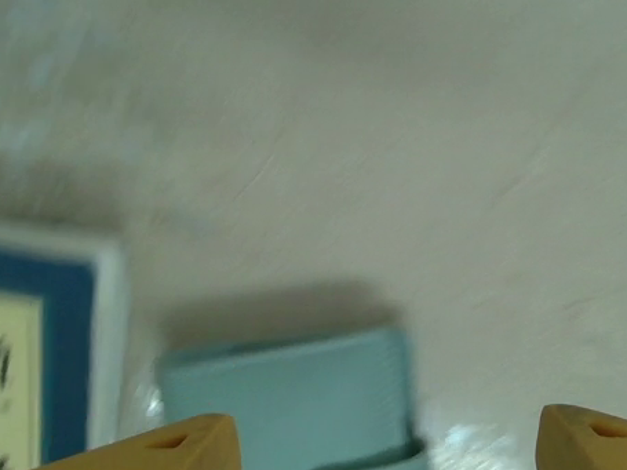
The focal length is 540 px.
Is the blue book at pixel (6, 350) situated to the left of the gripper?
yes
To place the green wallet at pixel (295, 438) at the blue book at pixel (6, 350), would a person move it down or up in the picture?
up
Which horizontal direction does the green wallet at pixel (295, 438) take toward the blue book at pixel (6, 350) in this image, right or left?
left
